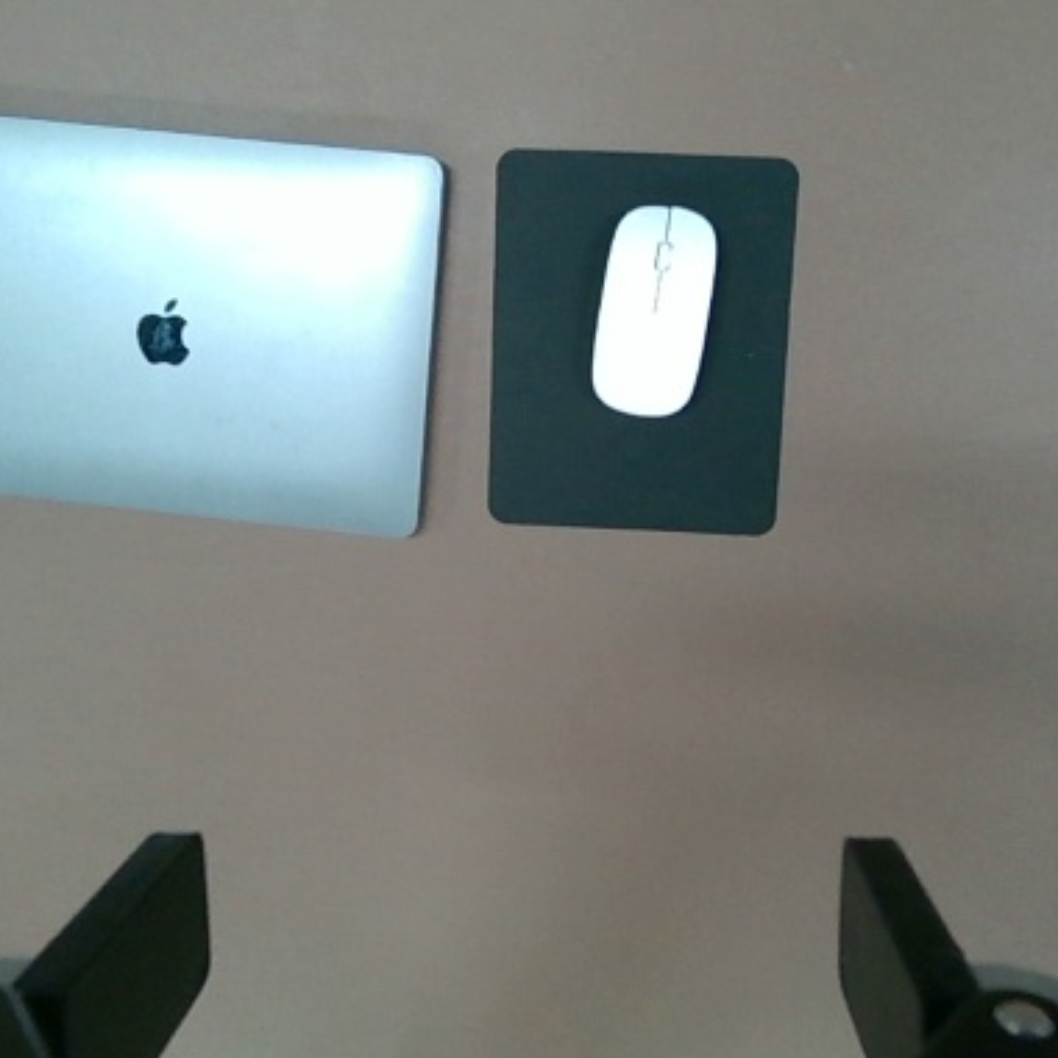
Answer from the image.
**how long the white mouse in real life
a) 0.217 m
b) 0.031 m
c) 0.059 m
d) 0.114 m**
d

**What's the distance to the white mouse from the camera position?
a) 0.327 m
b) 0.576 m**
b

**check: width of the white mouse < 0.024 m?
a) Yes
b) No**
b

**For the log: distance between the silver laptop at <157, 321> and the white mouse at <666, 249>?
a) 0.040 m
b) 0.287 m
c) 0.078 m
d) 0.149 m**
b

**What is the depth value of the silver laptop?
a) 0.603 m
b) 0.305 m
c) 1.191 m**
a

